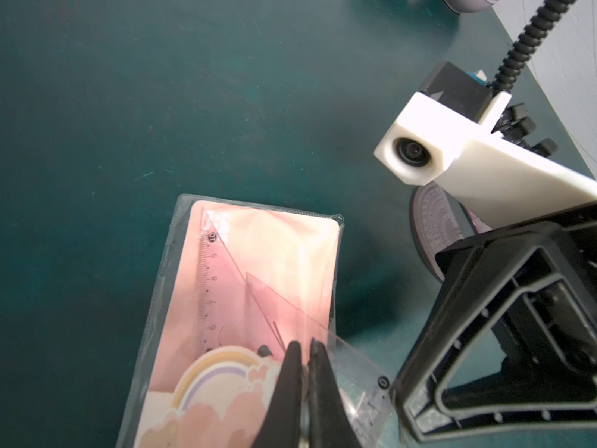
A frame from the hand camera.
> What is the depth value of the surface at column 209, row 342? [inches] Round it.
4 inches
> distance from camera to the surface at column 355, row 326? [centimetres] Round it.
15 centimetres
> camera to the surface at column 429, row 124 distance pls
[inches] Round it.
4 inches
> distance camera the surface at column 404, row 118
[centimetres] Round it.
9 centimetres
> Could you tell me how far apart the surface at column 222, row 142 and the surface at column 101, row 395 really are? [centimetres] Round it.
12 centimetres
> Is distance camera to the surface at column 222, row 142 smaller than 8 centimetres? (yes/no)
no
